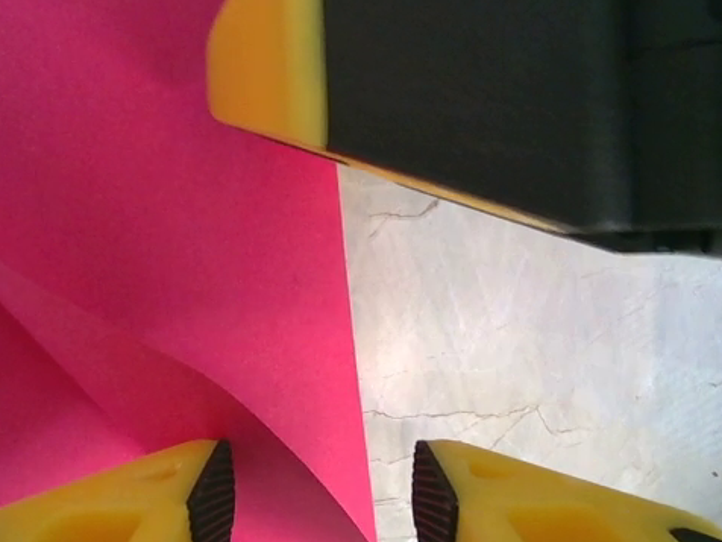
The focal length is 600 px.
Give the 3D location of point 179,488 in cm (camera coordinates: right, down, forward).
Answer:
(-2.2, 2.7, 7.3)

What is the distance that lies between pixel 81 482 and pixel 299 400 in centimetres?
6.8

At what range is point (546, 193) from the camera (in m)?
0.066

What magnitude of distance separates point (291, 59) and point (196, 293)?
2.31 inches

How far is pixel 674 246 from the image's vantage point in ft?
0.333

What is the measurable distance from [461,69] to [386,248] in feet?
0.285

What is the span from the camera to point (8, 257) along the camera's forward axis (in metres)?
0.093

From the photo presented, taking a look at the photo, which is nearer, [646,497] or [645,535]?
[645,535]

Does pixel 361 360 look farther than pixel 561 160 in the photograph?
Yes

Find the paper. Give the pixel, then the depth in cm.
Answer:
(70, 152), 9.8 cm

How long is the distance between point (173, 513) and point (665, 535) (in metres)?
0.053

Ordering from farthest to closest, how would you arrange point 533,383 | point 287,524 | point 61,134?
1. point 533,383
2. point 287,524
3. point 61,134

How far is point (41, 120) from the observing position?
0.309 ft

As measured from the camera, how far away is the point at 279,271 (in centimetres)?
13.1

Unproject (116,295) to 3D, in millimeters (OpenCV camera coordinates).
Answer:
(-45, 4, 106)

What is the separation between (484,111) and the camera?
6.7 cm

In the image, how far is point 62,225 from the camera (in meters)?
0.098

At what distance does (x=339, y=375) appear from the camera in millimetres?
146
